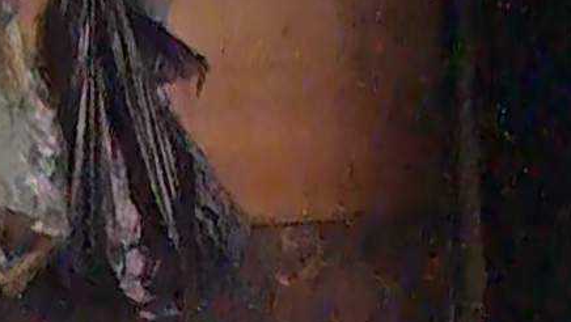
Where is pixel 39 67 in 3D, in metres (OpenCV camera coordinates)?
(-0.171, -0.065, 0.614)

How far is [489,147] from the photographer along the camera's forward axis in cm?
50.8

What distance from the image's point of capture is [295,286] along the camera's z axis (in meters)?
0.66

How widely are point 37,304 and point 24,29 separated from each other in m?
0.20

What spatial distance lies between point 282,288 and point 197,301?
0.06 meters

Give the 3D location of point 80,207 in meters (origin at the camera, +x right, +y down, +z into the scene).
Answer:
(-0.147, 0.033, 0.630)

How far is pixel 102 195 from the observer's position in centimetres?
63.0

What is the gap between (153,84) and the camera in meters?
0.63

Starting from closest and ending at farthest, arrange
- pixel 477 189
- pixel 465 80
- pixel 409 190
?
pixel 465 80 < pixel 477 189 < pixel 409 190

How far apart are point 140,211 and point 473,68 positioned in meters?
0.30

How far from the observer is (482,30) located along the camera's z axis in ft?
1.19

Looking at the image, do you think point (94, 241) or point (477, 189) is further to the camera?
point (94, 241)

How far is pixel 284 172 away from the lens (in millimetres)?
685

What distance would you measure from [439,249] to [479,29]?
31.1 cm

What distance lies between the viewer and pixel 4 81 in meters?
0.60

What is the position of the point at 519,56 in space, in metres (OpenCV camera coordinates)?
(0.097, -0.043, 0.371)

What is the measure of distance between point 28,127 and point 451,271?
1.051 feet

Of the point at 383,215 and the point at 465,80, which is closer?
the point at 465,80

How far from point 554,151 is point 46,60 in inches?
13.84

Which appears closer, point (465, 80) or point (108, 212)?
point (465, 80)

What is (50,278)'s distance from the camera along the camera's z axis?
63.5 cm

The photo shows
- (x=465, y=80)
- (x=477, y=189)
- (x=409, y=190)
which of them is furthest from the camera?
(x=409, y=190)

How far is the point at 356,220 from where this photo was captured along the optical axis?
0.70m
